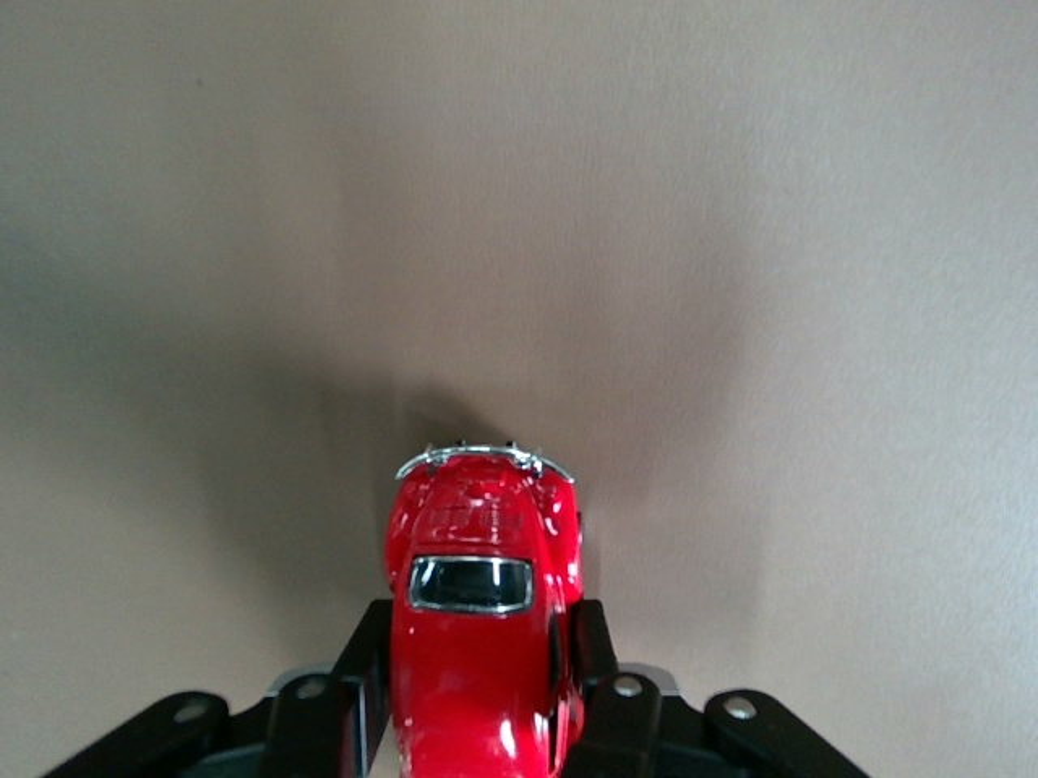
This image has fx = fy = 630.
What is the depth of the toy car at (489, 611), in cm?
13.9
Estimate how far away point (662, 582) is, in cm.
15.4
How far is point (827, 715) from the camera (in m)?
0.155
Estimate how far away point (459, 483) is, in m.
0.135
